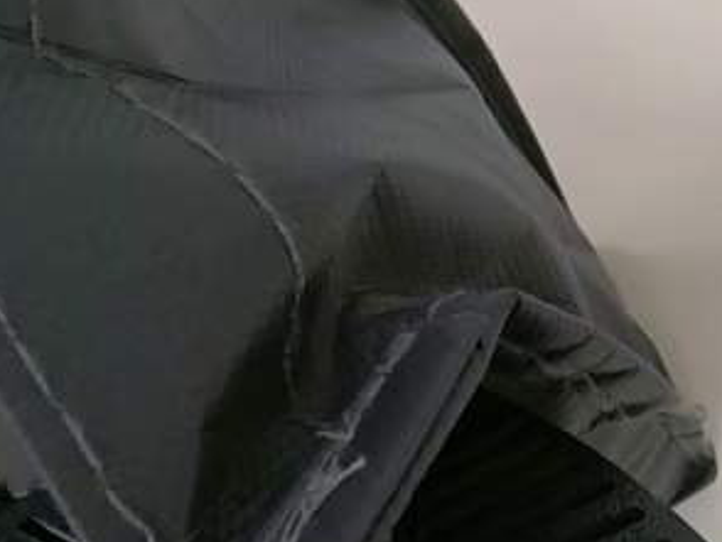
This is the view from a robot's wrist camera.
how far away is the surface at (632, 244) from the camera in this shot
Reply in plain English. 447 mm, roughly.
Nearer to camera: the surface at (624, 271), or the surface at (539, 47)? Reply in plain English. It's the surface at (624, 271).
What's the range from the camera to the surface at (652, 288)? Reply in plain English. The depth is 434 mm.
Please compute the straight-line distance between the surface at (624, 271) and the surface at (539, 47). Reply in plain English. About 143 mm apart.
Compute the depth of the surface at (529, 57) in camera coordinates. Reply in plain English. About 516 mm from the camera.
